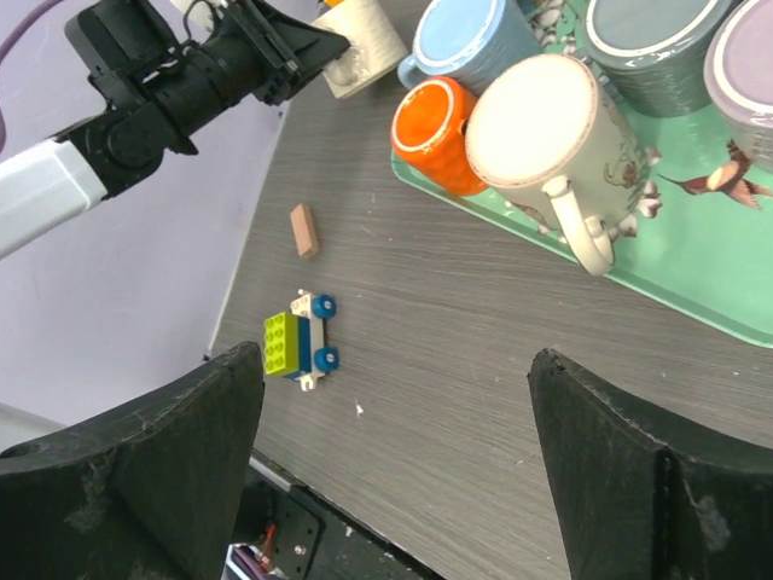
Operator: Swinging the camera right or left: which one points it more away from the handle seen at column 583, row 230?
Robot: left
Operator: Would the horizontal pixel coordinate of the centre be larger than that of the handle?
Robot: no
